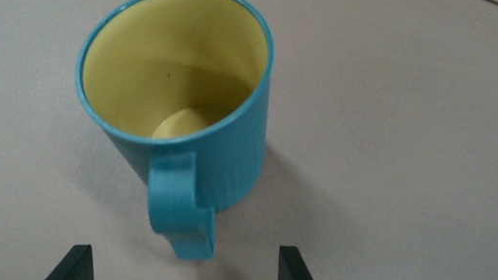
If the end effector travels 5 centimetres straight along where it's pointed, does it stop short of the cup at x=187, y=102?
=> yes
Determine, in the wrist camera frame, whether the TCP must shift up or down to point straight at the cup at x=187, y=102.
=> up
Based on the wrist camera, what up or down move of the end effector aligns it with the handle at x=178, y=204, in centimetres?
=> up 3.9 centimetres
